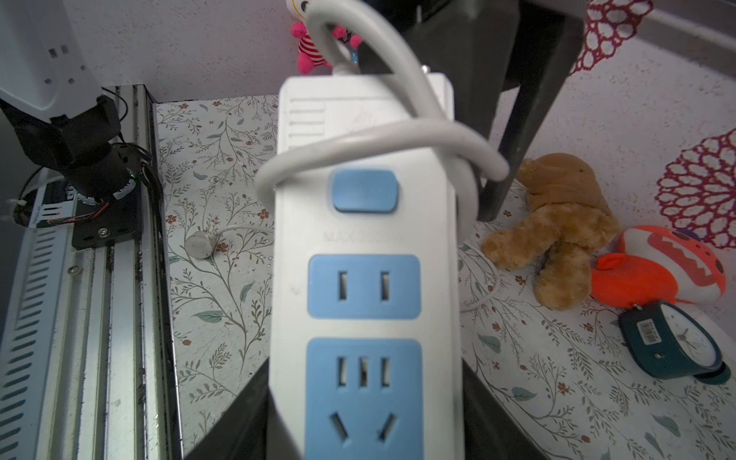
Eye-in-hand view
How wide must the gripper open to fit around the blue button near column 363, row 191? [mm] about 12 mm
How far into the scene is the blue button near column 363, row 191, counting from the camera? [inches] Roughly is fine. about 3 in
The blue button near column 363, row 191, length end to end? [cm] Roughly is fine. about 2 cm
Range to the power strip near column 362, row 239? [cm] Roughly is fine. about 7 cm
